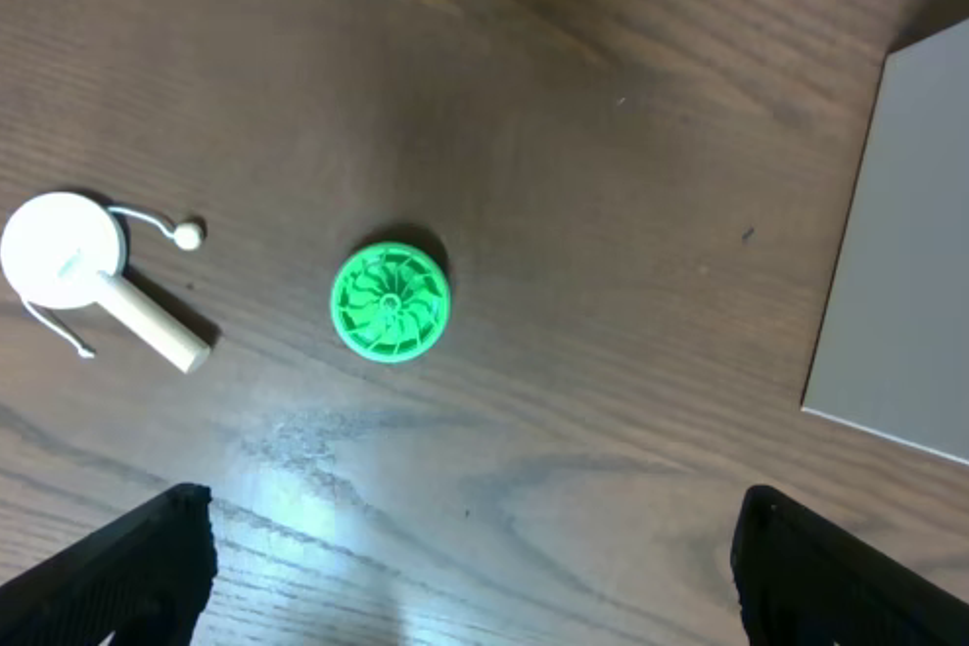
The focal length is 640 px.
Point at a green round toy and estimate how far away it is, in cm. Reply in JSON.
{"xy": [392, 294], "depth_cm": 27.4}
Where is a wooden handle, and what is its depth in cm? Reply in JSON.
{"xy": [122, 300], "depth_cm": 27.4}
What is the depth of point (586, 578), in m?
0.314
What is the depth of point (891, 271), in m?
0.284
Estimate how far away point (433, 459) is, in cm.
30.5
